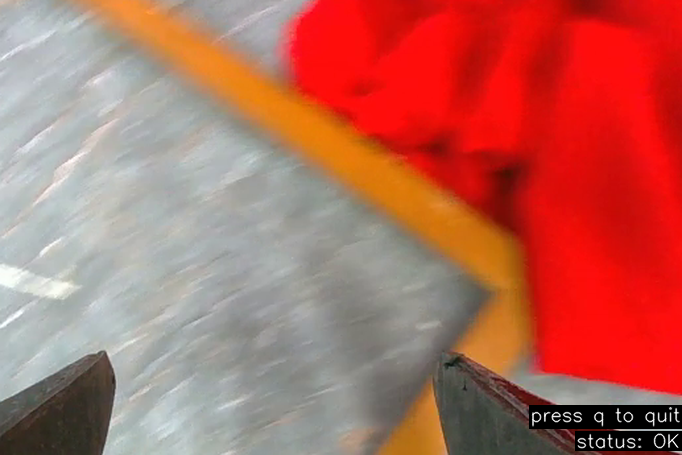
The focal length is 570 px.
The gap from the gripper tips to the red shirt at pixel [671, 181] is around 147 millimetres.
